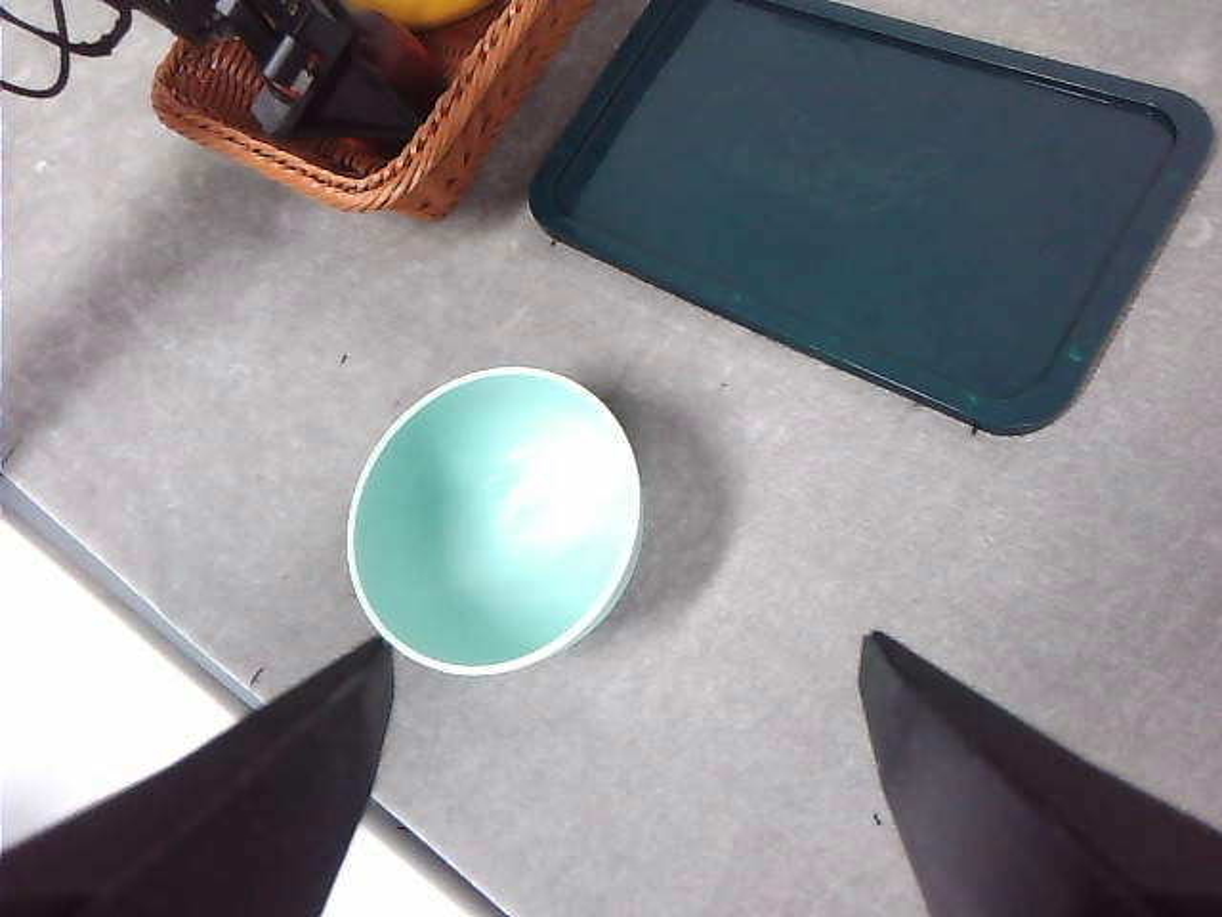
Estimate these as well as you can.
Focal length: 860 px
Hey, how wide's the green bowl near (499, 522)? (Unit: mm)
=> Roughly 126 millimetres
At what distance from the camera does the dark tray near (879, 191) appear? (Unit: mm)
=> Roughly 380 millimetres
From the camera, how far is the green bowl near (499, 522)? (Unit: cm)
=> Roughly 38.7 centimetres
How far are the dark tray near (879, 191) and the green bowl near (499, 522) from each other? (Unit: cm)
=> Roughly 22.3 centimetres
